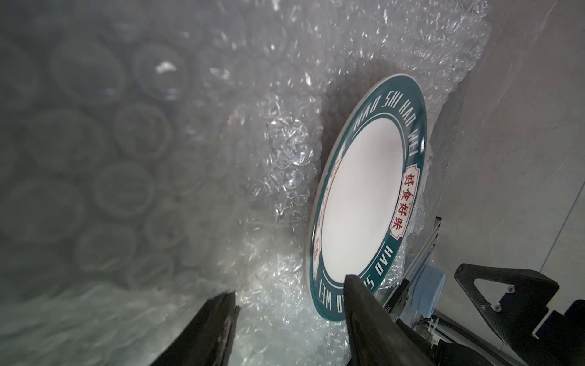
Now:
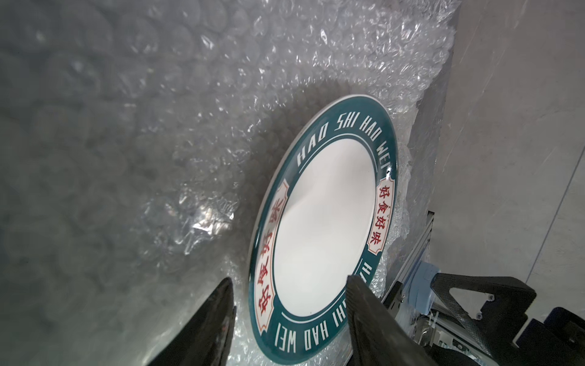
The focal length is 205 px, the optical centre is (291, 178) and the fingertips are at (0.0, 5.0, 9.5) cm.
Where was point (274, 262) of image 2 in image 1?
[323, 219]
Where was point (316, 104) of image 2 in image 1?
[369, 79]
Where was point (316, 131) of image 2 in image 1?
[372, 101]
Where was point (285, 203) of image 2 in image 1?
[339, 165]
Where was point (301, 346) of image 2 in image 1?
[335, 308]
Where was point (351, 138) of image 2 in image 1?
[390, 118]
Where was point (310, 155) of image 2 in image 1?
[362, 124]
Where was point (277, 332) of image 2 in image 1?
[319, 286]
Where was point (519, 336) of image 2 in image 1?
[538, 327]
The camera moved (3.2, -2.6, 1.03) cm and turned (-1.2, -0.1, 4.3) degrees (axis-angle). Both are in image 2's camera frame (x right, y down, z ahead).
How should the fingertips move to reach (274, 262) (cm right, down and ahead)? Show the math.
Match in image 1: (323, 219)
Lens distortion: small
With the camera's turn undone = (323, 219) rotated by (1.2, 0.1, -4.3) degrees = (326, 212)
Disparity in x = 326 − 274 = 52 px
Pixels from centre = 326 − 291 = 35 px
Depth = (focal length × move right − pixels from centre × move ahead) / disparity = (205 × 3.2 − 35 × 1.03) / 52 = (656 − 36.05) / 52 = 619.95 / 52 = 11.9 cm
Right of the camera ≈ -1.0 cm
Down from the camera ≈ 4.6 cm
From the fingertips = (right, down, depth) − fingertips = (-1.0, 4.6, 11.9) − (0.0, 5.0, 9.5) = (-1.0, -0.4, 2.4) cm
Between the fingers? no
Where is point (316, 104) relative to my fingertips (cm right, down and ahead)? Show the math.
Match in image 1: (369, 79)
Lens distortion: small
With the camera's turn undone = (369, 79) rotated by (1.2, 0.1, -4.3) degrees = (362, 68)
Disparity in x = 362 − 316 = 46 px
Pixels from centre = 362 − 291 = 71 px
Depth = (focal length × move right − pixels from centre × move ahead) / disparity = (205 × 3.2 − 71 × 1.03) / 46 = (656 − 73.13) / 46 = 582.87 / 46 = 12.7 cm
Right of the camera ≈ 1.6 cm
Down from the camera ≈ -4.3 cm
From the fingertips = (right, down, depth) − fingertips = (1.6, -4.3, 12.7) − (0.0, 5.0, 9.5) = (1.6, -9.3, 3.2) cm
Between the fingers? no
